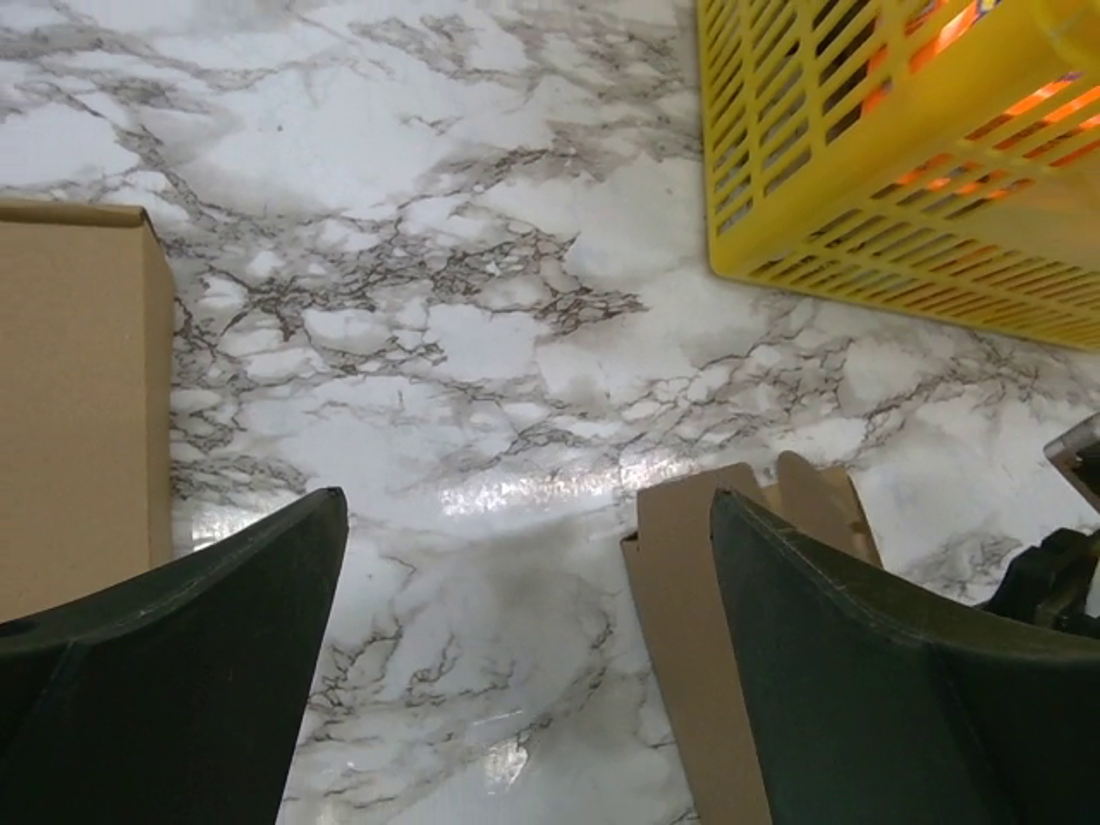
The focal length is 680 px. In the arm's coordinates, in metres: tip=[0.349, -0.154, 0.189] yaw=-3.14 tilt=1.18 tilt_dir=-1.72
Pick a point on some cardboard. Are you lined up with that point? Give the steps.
Cardboard: pixel (86, 279)
Going straight down, the gripper lands at: (405, 561)
Error right in the picture ≈ -0.128 m
Error up in the picture ≈ 0.092 m
Picture right, in the arm's axes = (cos(yaw), sin(yaw)) = (cos(-3.14), sin(-3.14)) = (-1.000, -0.002)
Picture up, in the arm's axes = (-sin(yaw), cos(yaw)) = (0.002, -1.000)
Move = error right * picture right + error up * picture up = -0.128 * (-1.000, -0.002) + 0.092 * (0.002, -1.000) = (0.128, -0.092) m
New position = tip + move = (0.349, -0.154) + (0.128, -0.092) = (0.477, -0.246) m
Length of the move = sqrt(0.128^2 + (-0.092)^2) = 0.158 m
Lined up (within 0.02 m)? 0.158 >= 0.02, so no
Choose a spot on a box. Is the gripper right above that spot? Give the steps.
Box: pixel (715, 772)
Going straight down, the gripper lands at: (405, 561)
Error right in the picture ≈ 0.146 m
Error up in the picture ≈ -0.095 m
Picture right, in the arm's axes = (cos(yaw), sin(yaw)) = (cos(-3.14), sin(-3.14)) = (-1.000, -0.002)
Picture up, in the arm's axes = (-sin(yaw), cos(yaw)) = (0.002, -1.000)
Move = error right * picture right + error up * picture up = 0.146 * (-1.000, -0.002) + (-0.095) * (0.002, -1.000) = (-0.146, 0.095) m
New position = tip + move = (0.349, -0.154) + (-0.146, 0.095) = (0.203, -0.059) m
Length of the move = sqrt((-0.146)^2 + 0.095^2) = 0.174 m
Lined up (within 0.02 m)? 0.174 >= 0.02, so no
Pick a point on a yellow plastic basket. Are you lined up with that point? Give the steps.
Yellow plastic basket: pixel (887, 176)
Going straight down, the gripper lands at: (405, 561)
Error right in the picture ≈ 0.165 m
Error up in the picture ≈ 0.150 m
Picture right, in the arm's axes = (cos(yaw), sin(yaw)) = (cos(-3.14), sin(-3.14)) = (-1.000, -0.002)
Picture up, in the arm's axes = (-sin(yaw), cos(yaw)) = (0.002, -1.000)
Move = error right * picture right + error up * picture up = 0.165 * (-1.000, -0.002) + 0.150 * (0.002, -1.000) = (-0.165, -0.150) m
New position = tip + move = (0.349, -0.154) + (-0.165, -0.150) = (0.184, -0.304) m
Length of the move = sqrt((-0.165)^2 + (-0.150)^2) = 0.223 m
Lined up (within 0.02 m)? 0.223 >= 0.02, so no
